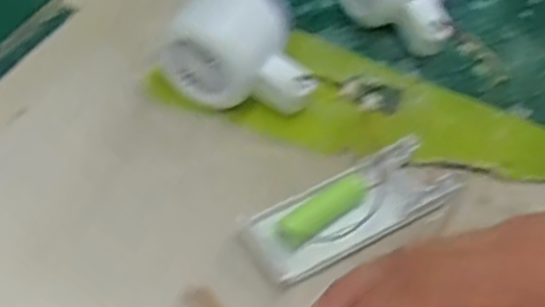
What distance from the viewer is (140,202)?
36.1cm

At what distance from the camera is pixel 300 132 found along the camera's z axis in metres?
0.387

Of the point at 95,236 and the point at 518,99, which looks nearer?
the point at 95,236

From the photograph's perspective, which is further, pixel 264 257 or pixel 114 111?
pixel 114 111

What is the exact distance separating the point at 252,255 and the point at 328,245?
0.035 meters

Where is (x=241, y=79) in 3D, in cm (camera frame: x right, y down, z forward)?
(-1.6, -3.9, 38.4)

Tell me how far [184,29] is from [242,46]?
1.24 inches

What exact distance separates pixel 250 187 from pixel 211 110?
5.4 cm

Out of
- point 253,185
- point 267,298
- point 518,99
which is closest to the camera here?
point 267,298

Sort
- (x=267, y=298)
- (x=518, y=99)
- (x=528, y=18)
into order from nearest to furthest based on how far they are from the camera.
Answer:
(x=267, y=298) < (x=518, y=99) < (x=528, y=18)

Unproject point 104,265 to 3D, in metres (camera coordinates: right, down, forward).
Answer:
(-0.078, 0.053, 0.336)

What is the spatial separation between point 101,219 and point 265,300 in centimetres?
9.3

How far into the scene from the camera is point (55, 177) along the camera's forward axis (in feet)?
1.188

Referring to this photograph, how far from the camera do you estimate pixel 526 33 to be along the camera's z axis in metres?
0.456

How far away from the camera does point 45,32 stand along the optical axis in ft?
1.393

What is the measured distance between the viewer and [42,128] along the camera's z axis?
0.378m

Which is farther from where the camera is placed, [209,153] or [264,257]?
[209,153]

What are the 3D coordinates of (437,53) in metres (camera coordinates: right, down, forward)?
(0.094, -0.057, 0.424)

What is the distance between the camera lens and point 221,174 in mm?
375

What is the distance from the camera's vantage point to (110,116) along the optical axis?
38.8 centimetres

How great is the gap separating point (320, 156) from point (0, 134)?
0.168m

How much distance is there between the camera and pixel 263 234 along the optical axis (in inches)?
13.42
